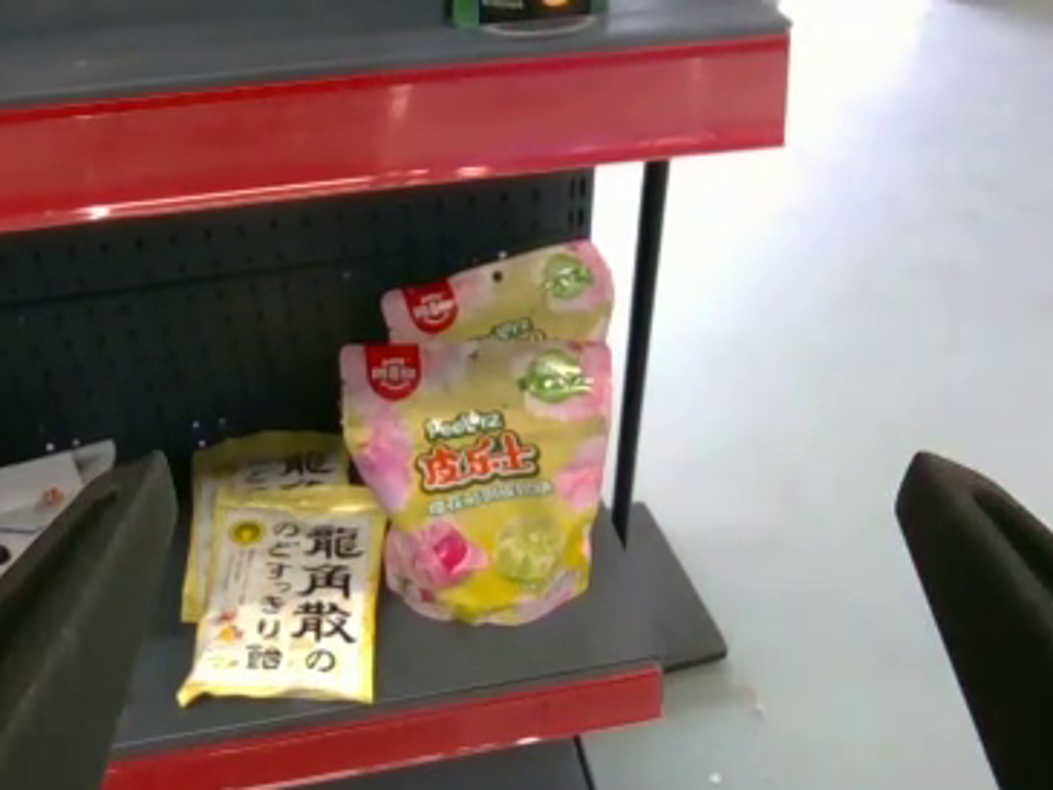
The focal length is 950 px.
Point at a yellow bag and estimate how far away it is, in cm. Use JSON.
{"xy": [298, 537], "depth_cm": 71.9}
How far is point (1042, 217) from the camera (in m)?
2.017
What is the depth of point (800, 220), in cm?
199.5
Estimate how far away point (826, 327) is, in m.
1.787
